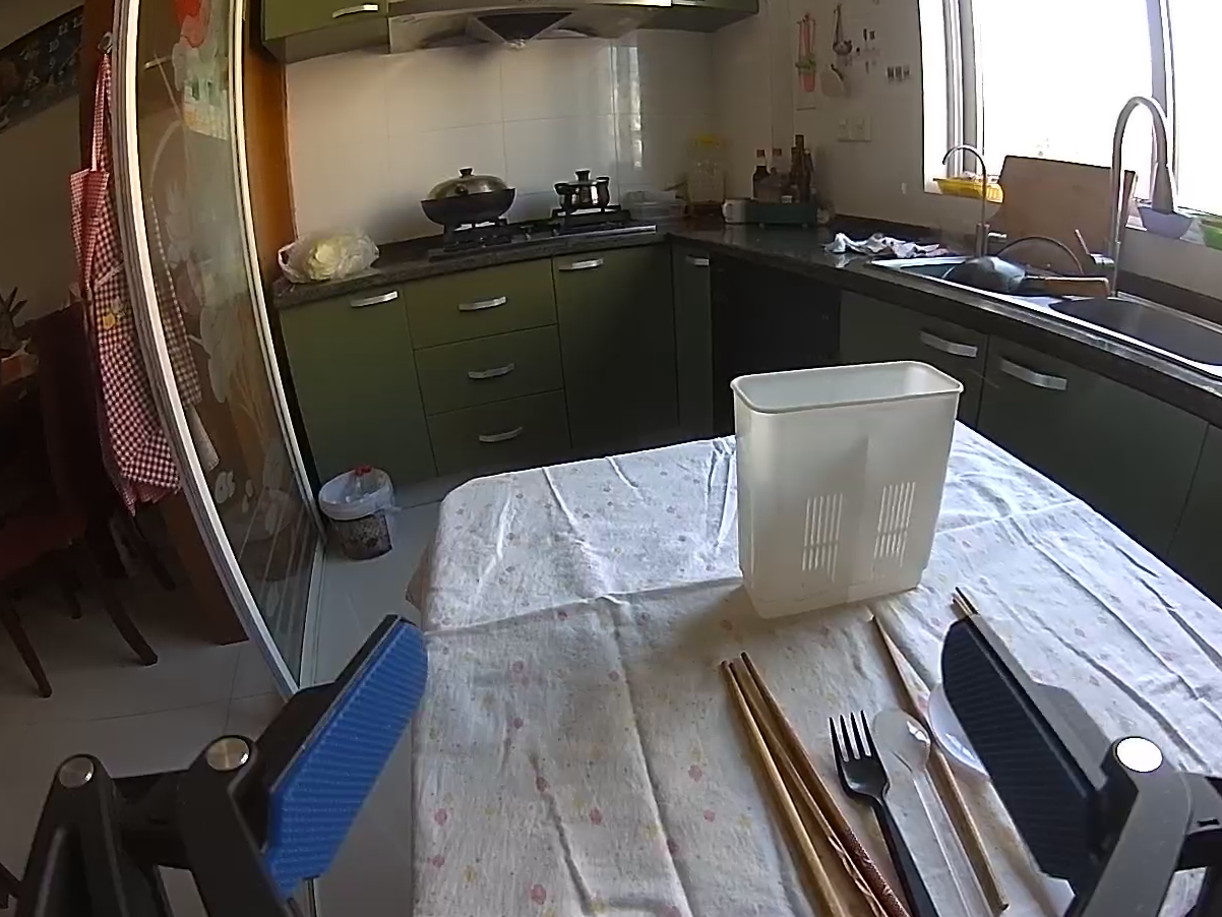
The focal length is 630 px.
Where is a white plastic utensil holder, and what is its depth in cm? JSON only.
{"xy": [847, 486], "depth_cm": 38.6}
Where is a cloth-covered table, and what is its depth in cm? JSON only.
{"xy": [608, 801], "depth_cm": 29.4}
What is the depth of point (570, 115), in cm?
220.5
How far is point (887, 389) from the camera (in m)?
0.423
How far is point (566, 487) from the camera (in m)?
0.613
